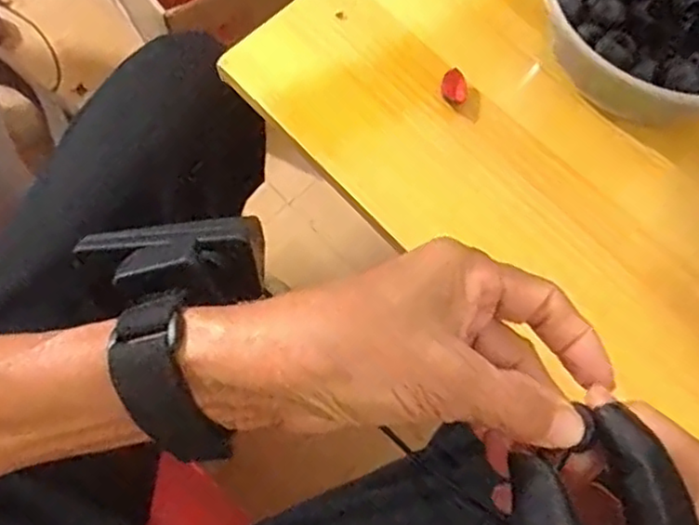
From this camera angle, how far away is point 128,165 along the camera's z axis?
0.430 m

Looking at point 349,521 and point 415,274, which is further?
point 349,521

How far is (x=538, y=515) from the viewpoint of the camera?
0.232m

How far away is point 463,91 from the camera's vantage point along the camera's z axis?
0.368 meters

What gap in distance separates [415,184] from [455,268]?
0.185m

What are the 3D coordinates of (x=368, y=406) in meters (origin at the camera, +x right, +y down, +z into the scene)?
(0.006, 0.046, 0.216)

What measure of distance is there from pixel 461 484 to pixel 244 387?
9.77 inches

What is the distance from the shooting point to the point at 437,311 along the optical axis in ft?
0.748

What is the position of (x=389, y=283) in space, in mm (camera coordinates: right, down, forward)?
(14, 7, 229)

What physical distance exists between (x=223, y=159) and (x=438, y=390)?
0.282 metres

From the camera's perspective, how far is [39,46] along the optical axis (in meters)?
0.984

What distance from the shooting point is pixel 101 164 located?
0.429 meters

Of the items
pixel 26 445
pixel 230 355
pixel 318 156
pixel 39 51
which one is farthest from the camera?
pixel 39 51

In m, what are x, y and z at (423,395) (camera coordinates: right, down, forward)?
(0.023, 0.042, 0.215)

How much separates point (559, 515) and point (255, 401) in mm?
111

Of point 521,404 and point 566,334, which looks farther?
point 566,334

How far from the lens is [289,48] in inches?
15.36

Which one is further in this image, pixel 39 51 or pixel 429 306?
pixel 39 51

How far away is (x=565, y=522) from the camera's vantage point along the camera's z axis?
0.762 feet

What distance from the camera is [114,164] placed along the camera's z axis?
1.411ft

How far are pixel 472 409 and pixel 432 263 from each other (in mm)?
53

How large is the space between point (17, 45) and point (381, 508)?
88.1 cm

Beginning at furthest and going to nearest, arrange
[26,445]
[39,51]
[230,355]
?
[39,51], [26,445], [230,355]
